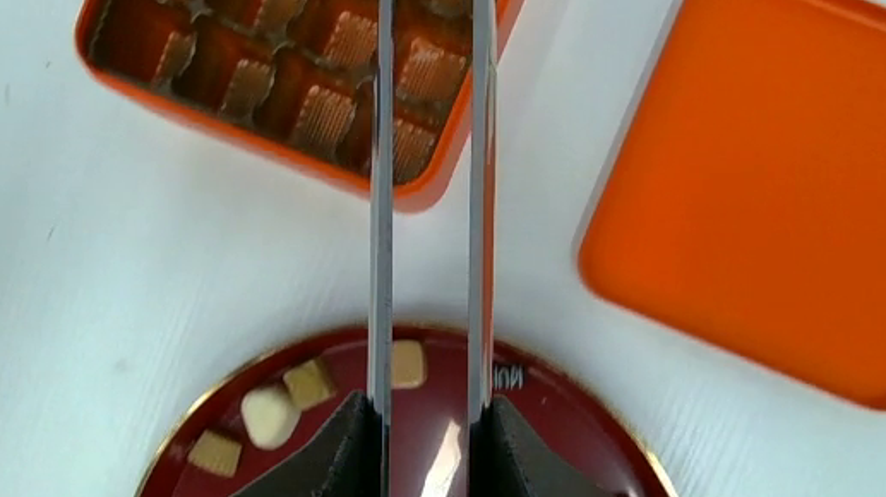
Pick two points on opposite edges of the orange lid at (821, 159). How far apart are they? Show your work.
Physical span ≈ 18.6 cm
Edges: (741, 353), (884, 9)
Apparent span = √((884 − 741)² + (353 − 9)²) = 373 px
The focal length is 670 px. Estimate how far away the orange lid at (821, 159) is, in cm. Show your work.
Depth = focal length × physical span / apparent span = 670 × 18.6 / 373 = 33.4 cm
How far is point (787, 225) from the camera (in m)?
0.342
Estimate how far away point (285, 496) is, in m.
0.089
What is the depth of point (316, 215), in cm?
36.2
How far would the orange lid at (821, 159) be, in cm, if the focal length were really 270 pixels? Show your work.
Depth = focal length × physical span / apparent span = 270 × 18.6 / 373 = 13.5 cm
